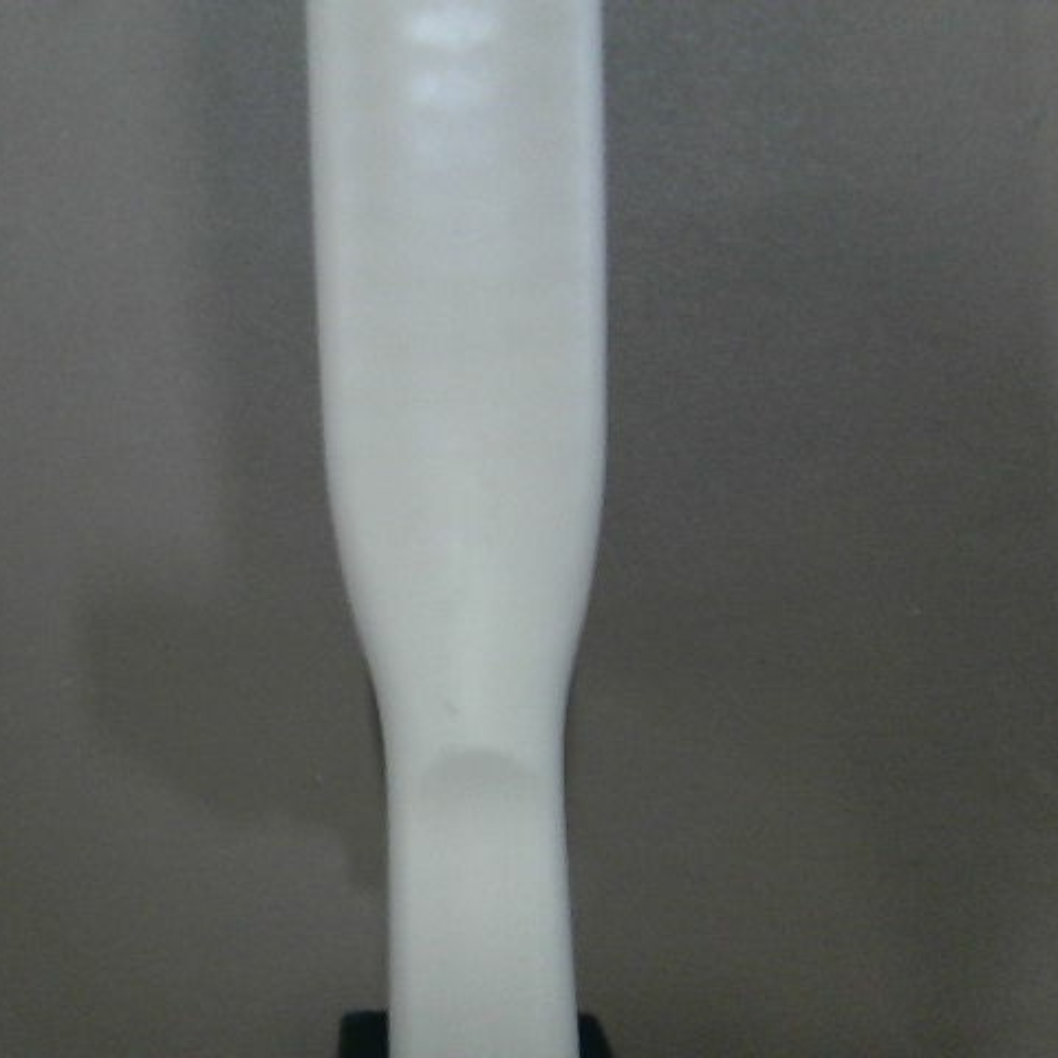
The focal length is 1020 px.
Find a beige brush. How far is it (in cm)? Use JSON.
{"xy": [452, 444], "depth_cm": 13.9}
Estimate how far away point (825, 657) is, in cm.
19.3
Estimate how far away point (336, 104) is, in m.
0.144
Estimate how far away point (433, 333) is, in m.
0.140
